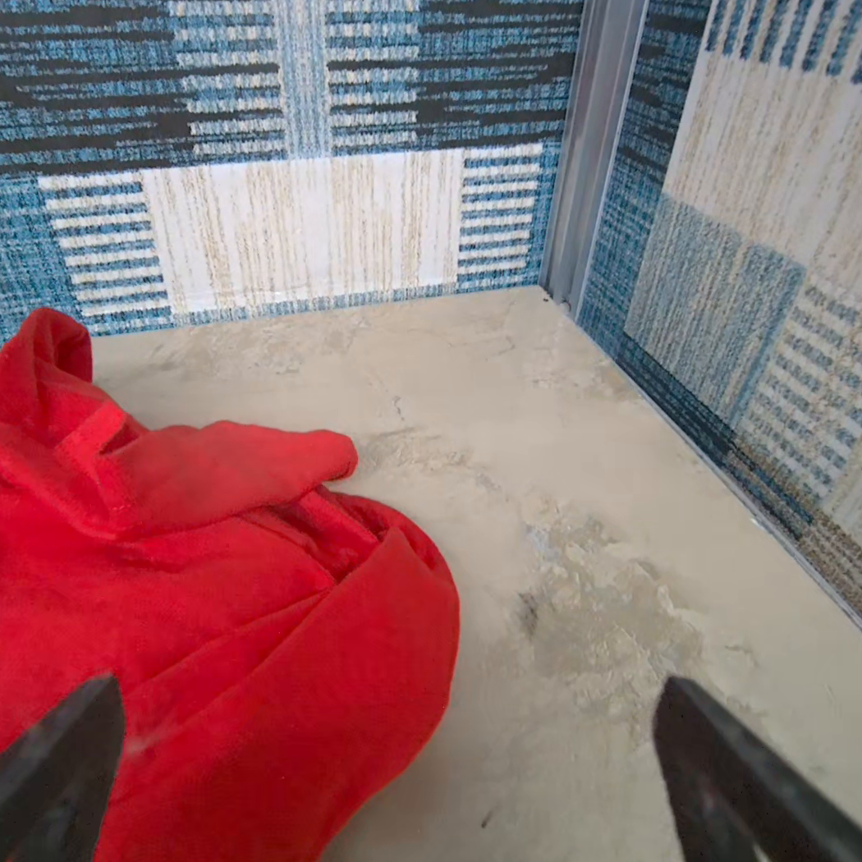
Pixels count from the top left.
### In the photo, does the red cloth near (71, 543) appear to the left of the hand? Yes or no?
Yes.

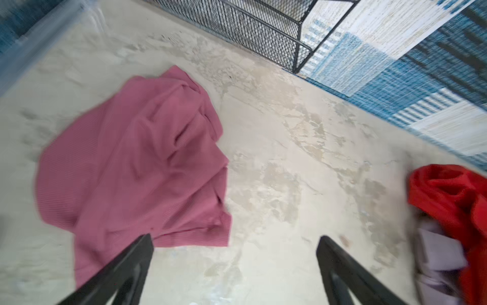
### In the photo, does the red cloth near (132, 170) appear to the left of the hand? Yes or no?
Yes.

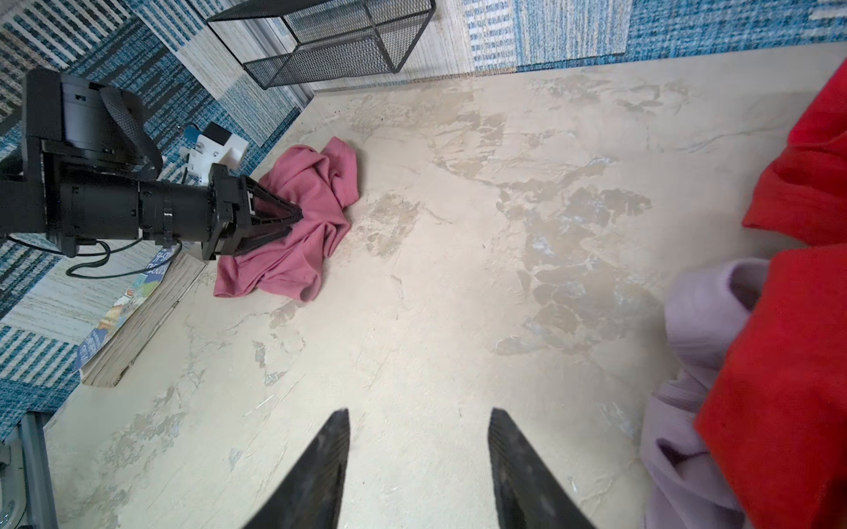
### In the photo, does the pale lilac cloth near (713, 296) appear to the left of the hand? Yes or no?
No.

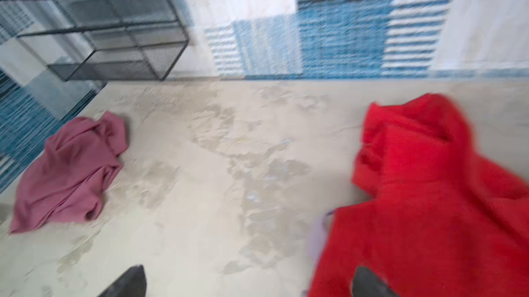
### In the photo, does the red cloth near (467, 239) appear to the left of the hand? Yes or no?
No.

